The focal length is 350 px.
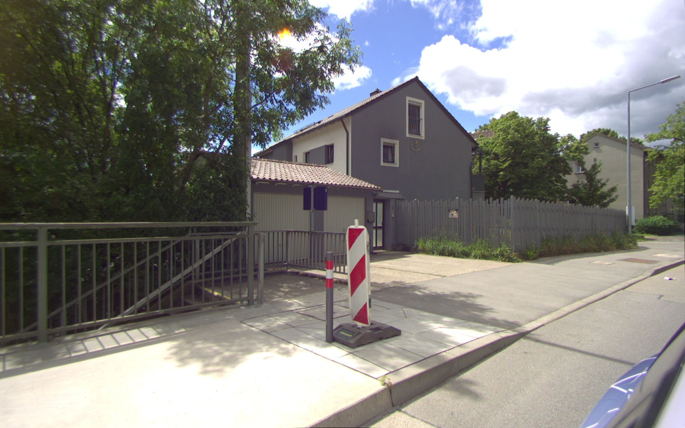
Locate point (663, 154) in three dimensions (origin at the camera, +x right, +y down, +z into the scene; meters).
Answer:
(40.04, -6.52, 43.52)

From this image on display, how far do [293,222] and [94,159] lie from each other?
5.63 metres

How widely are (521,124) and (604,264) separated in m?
30.7

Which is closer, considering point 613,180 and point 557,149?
point 557,149

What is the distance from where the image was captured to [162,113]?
244 inches

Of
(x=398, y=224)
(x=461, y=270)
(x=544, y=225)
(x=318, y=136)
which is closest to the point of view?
(x=461, y=270)

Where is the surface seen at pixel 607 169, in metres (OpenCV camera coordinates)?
(33.43, -4.84, 44.02)

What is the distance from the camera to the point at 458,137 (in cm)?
2131

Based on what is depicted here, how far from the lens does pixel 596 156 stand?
45048 mm

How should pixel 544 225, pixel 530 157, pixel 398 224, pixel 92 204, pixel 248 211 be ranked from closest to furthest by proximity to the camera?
pixel 92 204 < pixel 248 211 < pixel 544 225 < pixel 398 224 < pixel 530 157

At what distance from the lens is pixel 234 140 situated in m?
8.56

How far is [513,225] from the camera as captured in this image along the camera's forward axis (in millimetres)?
12368

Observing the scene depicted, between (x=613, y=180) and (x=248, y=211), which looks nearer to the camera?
(x=248, y=211)

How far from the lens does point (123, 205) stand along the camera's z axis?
6.30m

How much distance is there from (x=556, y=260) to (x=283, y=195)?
8.84m

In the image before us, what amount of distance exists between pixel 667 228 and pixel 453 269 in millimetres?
43556

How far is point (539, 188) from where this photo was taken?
123 feet

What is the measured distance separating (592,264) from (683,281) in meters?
2.17

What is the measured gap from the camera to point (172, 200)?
23.0ft

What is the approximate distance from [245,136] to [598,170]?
40.6 metres

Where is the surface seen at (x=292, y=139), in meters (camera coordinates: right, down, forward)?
(-2.93, -4.36, 22.98)

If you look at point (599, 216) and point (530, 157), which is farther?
point (530, 157)

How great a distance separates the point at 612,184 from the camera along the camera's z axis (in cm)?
4352
